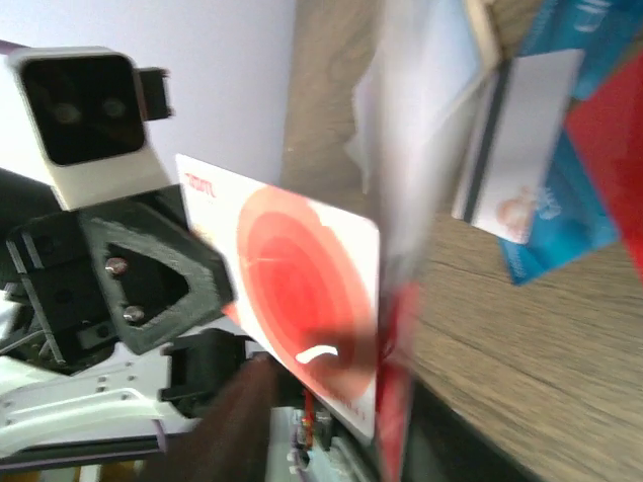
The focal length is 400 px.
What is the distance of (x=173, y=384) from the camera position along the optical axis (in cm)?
38.4

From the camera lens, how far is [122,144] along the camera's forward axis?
0.577ft

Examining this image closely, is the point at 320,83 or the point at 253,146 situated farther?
the point at 253,146

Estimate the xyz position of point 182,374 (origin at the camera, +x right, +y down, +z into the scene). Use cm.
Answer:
(-13.8, 13.3, 39.1)

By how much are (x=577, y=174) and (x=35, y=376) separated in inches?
15.16

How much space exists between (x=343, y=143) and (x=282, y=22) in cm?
44.2

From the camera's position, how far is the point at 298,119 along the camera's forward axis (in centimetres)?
59.8

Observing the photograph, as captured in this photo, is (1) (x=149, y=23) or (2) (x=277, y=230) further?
(1) (x=149, y=23)

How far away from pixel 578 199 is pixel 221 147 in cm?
64.0

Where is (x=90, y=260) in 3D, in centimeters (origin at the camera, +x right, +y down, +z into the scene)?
(-10.3, 0.9, 17.4)

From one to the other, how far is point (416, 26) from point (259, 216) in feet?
0.825

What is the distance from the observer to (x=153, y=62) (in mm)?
663

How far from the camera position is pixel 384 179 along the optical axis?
318 millimetres

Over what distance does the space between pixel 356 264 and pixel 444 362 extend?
0.610 ft

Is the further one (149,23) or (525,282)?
(149,23)

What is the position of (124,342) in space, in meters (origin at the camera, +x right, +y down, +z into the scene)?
(-0.085, 0.044, 0.168)

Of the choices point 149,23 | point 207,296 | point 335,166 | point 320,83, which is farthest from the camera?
point 149,23

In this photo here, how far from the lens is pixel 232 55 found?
27.61 inches

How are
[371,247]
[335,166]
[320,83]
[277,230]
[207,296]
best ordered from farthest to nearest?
[320,83] → [335,166] → [207,296] → [277,230] → [371,247]

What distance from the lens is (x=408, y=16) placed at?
0.969ft

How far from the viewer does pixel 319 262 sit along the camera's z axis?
0.083 m

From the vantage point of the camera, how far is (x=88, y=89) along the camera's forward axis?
6.30 inches

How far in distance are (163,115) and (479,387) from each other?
0.684ft
